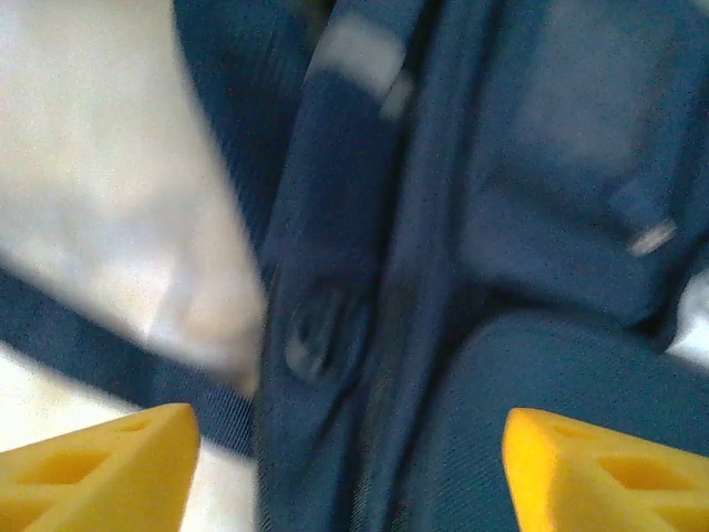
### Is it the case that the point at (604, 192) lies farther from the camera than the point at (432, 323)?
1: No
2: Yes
2

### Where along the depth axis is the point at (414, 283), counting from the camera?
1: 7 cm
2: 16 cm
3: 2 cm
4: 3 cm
2

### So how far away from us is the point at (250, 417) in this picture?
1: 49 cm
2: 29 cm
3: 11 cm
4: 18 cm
4

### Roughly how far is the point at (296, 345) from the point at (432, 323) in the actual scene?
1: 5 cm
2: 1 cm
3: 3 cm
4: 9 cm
1

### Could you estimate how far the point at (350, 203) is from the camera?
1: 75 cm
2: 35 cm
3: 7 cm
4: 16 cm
4

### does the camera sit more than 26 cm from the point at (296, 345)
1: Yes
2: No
2

